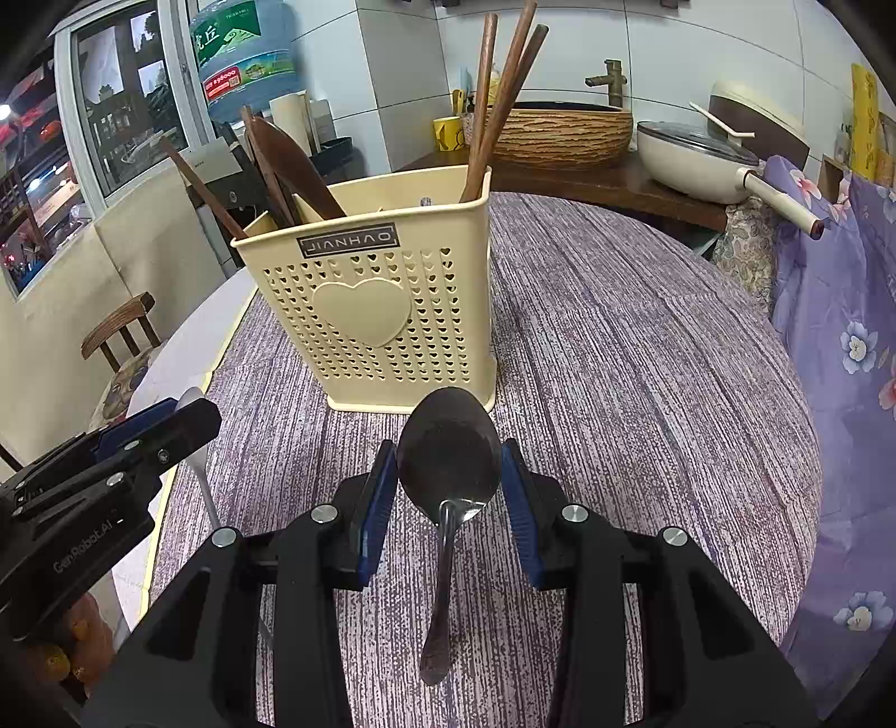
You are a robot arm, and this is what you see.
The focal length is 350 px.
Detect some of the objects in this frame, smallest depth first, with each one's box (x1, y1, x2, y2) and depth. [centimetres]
brown wooden spatula: [246, 117, 347, 220], 11.9 cm
wooden chopsticks: [159, 136, 248, 240], 14.9 cm
cream plastic utensil holder: [231, 165, 496, 413], 17.8 cm
wooden chopsticks: [240, 106, 300, 226], 18.8 cm
paper towel roll: [270, 93, 314, 156], 53.7 cm
brown basin: [494, 102, 633, 169], 55.5 cm
yellow cup: [433, 116, 465, 151], 86.6 cm

